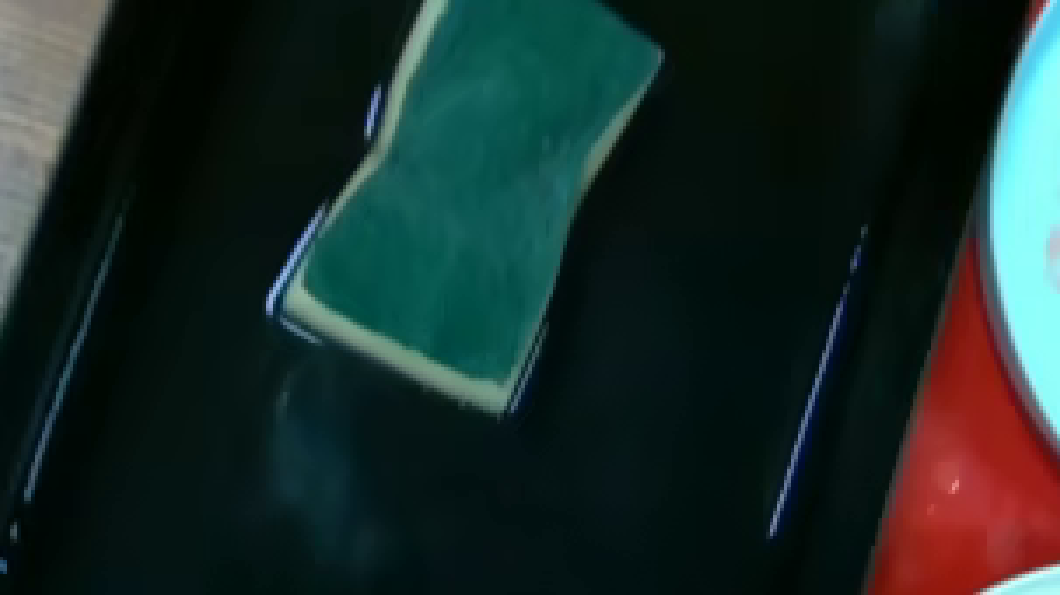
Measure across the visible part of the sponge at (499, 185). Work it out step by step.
True size ≈ 4.7 cm
Opposite edges: (376, 129), (573, 219)
Apparent size = √((573 - 376)² + (219 - 129)²) = 217 px
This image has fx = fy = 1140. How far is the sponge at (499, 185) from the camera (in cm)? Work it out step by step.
Depth = focal length × true size / apparent size = 1140 × 4.7 / 217 = 24.7 cm
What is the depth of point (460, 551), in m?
0.269
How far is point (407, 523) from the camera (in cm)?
26.6
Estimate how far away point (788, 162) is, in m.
0.285
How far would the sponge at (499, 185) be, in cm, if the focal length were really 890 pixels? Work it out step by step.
Depth = focal length × true size / apparent size = 890 × 4.7 / 217 = 19.3 cm
